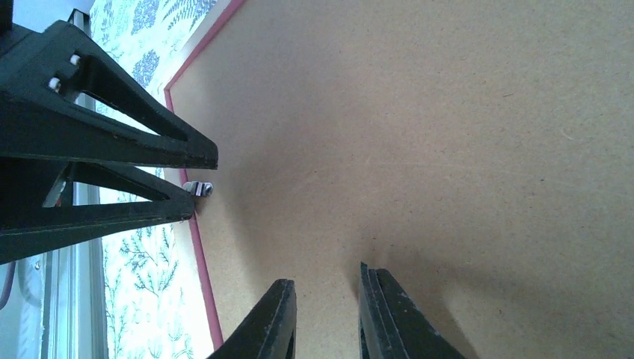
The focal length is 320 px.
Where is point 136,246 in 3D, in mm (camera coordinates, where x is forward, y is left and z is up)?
(239, 136, -48)

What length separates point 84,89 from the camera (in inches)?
5.16

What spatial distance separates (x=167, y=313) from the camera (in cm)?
19.7

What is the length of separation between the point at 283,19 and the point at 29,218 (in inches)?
6.06

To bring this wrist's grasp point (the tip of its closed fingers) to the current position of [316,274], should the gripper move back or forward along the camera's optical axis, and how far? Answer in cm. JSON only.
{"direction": "forward", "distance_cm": 4.4}

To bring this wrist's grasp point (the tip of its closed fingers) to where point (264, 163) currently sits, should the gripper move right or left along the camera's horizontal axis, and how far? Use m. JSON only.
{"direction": "left", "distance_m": 0.031}

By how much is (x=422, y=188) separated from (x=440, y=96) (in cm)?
3.6

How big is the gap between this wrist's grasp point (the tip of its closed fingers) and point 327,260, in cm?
4.3

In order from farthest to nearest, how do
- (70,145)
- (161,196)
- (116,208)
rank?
(161,196)
(116,208)
(70,145)

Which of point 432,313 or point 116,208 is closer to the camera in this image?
point 432,313

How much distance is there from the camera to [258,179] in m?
0.172

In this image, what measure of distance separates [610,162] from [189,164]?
0.482 feet

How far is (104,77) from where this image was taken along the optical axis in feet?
0.436

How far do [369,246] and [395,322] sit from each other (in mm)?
66

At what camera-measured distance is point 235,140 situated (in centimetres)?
18.8

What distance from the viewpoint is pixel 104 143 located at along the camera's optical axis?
109mm

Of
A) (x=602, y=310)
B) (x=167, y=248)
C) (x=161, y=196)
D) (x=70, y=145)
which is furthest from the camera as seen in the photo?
(x=167, y=248)

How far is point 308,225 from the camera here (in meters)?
0.148

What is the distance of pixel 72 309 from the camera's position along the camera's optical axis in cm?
27.6

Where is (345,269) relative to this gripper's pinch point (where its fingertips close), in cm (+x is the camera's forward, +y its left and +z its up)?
(3.6, -0.9, -0.2)

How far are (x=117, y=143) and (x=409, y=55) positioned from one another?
11.8 centimetres

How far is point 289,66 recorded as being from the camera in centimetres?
17.4

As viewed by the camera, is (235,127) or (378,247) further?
(235,127)

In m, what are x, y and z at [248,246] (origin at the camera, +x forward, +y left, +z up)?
(0.167, 0.036, -0.033)

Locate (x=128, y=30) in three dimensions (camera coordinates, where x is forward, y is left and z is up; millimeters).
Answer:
(363, 217, 174)

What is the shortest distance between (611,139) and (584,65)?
0.024 metres

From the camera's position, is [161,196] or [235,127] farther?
[235,127]
